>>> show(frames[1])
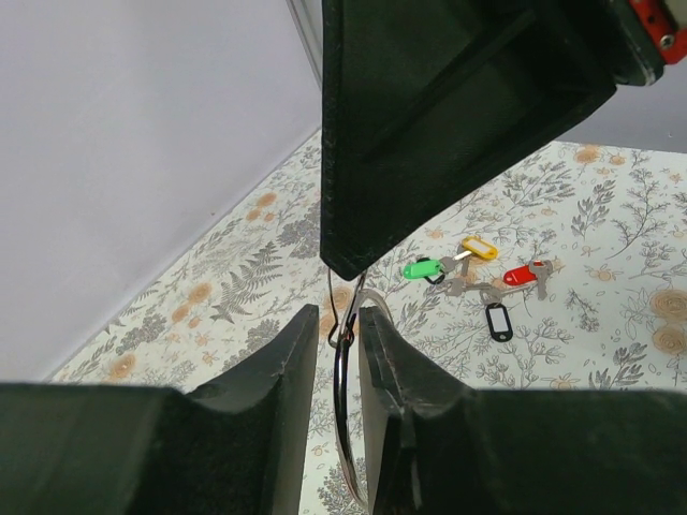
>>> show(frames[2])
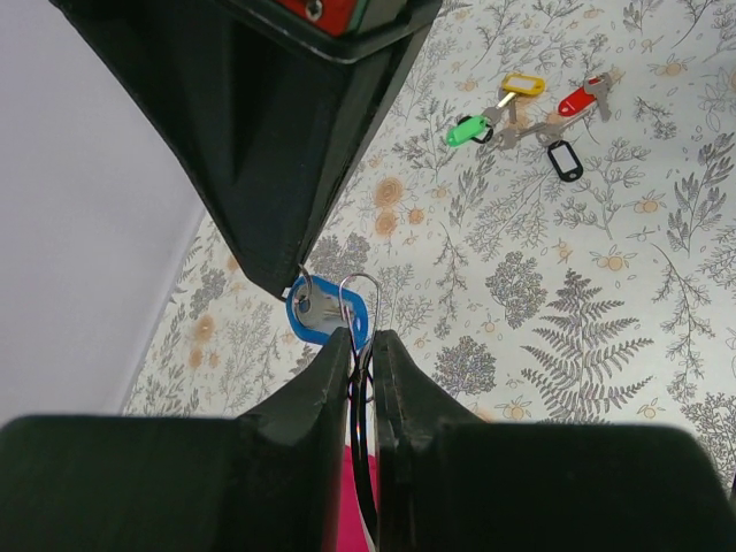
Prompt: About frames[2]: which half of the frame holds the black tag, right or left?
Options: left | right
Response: right

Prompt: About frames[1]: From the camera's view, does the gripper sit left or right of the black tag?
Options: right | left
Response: left

